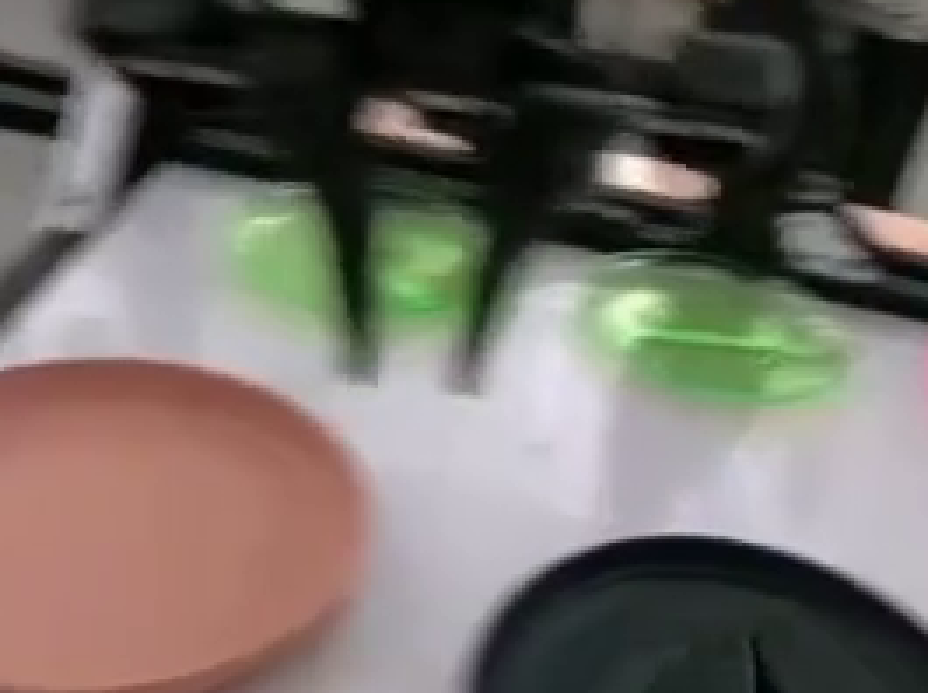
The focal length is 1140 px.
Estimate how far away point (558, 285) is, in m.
0.663
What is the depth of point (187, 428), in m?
0.476
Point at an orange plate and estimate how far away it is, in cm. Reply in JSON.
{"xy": [82, 530], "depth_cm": 42.0}
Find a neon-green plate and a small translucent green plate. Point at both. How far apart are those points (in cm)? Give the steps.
Neon-green plate: pixel (425, 232), depth ≈ 67.0 cm
Small translucent green plate: pixel (712, 330), depth ≈ 65.3 cm
Difference in the image plane ≈ 17.8 cm
Depth difference = 67.0 − 65.3 = 1.7 cm
Distance = √(difference in the image plane² + depth difference²) = √(17.8² + 1.7²) = 17.9 cm
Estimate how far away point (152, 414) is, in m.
0.475
